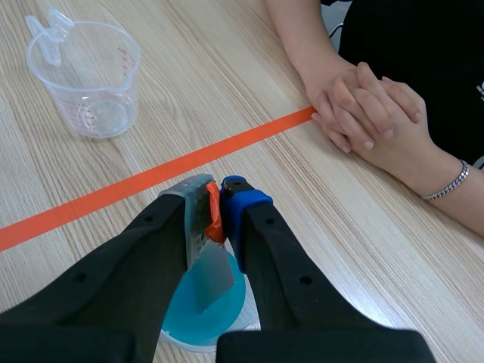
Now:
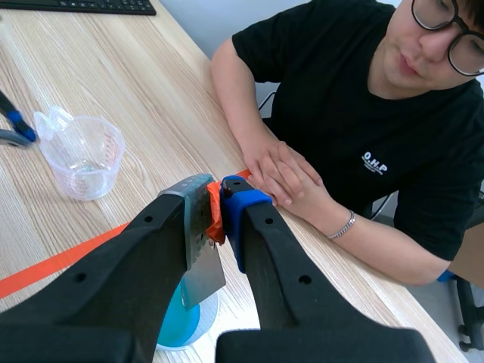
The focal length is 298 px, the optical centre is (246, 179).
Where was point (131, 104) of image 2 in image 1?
[163, 28]
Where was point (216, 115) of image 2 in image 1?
[269, 41]
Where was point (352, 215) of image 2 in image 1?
[465, 167]
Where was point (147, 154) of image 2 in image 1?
[180, 86]
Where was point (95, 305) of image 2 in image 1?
on the gripper
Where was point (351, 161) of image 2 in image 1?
[458, 93]
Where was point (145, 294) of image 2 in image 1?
on the gripper
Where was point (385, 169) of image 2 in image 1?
out of view
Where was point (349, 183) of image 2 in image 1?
[452, 127]
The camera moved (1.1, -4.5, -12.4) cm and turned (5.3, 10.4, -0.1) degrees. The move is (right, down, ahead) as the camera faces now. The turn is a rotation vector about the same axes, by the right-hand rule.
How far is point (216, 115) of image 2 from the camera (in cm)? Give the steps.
Same point in image 1: (269, 41)
Lens distortion: small
Corrected for the turn = (269, 41) rotated by (-5.3, -10.4, 0.1) degrees = (215, 73)
Shift in y = 73 - 115 = -42 px
Pixels from centre = 73 - 179 = -106 px
Depth = (focal length * move down - pixels from centre * move ahead) / shift = (298 * (-4.5) - (-106) * (-12.4)) / (-42) = (-1341 - 1314.4) / (-42) = -2655.4 / (-42) = 63.2 cm
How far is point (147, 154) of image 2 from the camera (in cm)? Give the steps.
Same point in image 1: (180, 86)
Lens distortion: small
Corrected for the turn = (180, 86) rotated by (-5.3, -10.4, 0.1) degrees = (123, 111)
Shift in y = 111 - 154 = -43 px
Pixels from centre = 111 - 179 = -68 px
Depth = (focal length * move down - pixels from centre * move ahead) / shift = (298 * (-4.5) - (-68) * (-12.4)) / (-43) = (-1341 - 843.2) / (-43) = -2184.2 / (-43) = 50.8 cm
